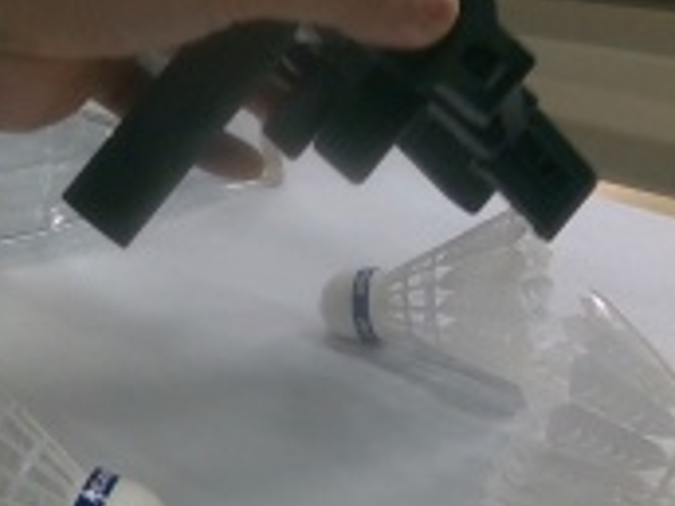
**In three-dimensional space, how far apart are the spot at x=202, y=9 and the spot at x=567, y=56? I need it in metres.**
About 1.433 metres.

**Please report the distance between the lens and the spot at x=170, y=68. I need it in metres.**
About 0.226 metres.

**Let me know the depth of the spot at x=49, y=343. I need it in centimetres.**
About 29.5 centimetres.

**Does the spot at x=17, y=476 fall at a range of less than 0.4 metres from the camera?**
Yes.

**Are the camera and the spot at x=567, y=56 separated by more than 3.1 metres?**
No.

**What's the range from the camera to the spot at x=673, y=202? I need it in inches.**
About 22.8 inches.

